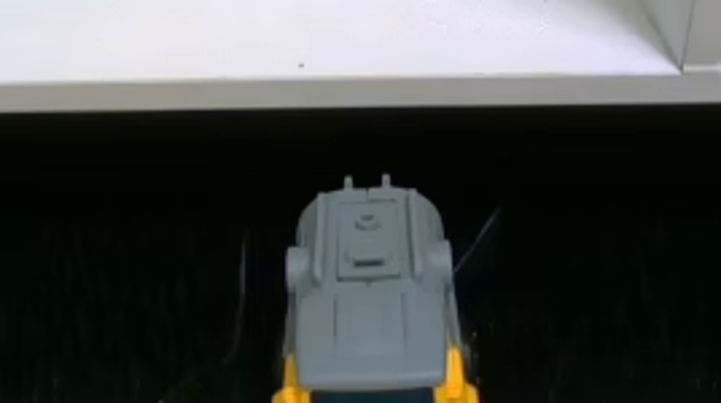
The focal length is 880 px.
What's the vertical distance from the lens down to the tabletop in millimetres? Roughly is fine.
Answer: 233 millimeters
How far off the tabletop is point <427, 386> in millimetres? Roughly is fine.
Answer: 61 millimeters
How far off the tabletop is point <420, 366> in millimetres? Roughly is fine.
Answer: 67 millimeters
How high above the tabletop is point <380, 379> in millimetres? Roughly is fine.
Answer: 66 millimeters
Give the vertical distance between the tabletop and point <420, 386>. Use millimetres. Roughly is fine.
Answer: 61 millimeters
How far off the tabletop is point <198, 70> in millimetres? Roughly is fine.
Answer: 96 millimeters
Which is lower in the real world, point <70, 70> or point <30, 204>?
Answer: point <30, 204>
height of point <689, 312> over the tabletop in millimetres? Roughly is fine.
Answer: 0 millimeters
